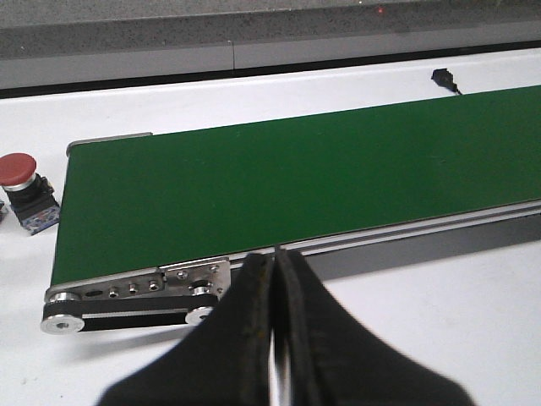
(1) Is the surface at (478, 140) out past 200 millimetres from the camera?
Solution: Yes.
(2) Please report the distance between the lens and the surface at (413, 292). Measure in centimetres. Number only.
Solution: 37.4
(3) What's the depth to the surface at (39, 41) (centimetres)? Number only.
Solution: 50.1
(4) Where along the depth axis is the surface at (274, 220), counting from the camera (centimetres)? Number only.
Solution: 34.1
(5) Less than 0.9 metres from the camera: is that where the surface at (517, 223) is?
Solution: Yes.
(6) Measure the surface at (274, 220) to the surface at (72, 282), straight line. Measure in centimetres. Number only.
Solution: 15.6
